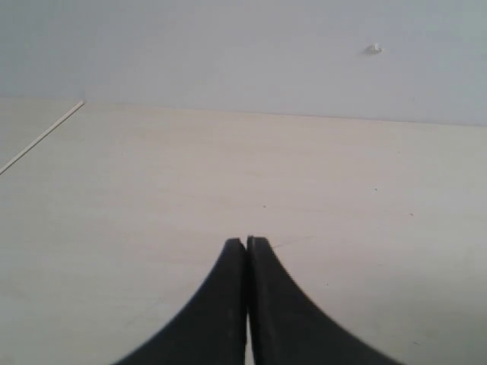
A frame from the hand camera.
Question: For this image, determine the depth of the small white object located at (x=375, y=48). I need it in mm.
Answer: 607

